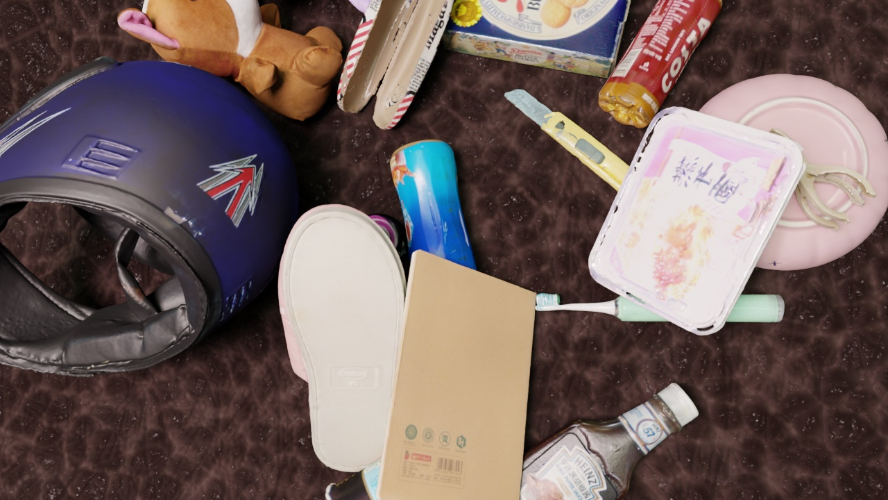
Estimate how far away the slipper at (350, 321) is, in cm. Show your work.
Opposite edges: (347, 205), (327, 466)
Actual span across the line of sight ≈ 24.1 cm
Apparent span = √((347 − 327)² + (466 − 205)²) = 262 px
Focal length ≈ 640 px
Distance from the camera = focal length × actual span ÷ apparent span = 640 × 24.1 ÷ 262 = 58.9 cm
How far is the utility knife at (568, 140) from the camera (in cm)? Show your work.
Opposite edges: (513, 89), (623, 179)
Actual span across the line of sight ≈ 14.3 cm
Apparent span = √((623 − 513)² + (179 − 89)²) = 142 px
Distance from the camera = focal length × actual span ÷ apparent span = 640 × 14.3 ÷ 142 = 64.5 cm
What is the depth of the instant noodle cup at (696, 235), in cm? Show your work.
Opposite edges: (740, 124), (651, 312)
Actual span across the line of sight ≈ 18.4 cm
Apparent span = √((740 − 651)² + (312 − 124)²) = 208 px
Distance from the camera = focal length × actual span ÷ apparent span = 640 × 18.4 ÷ 208 = 56.6 cm
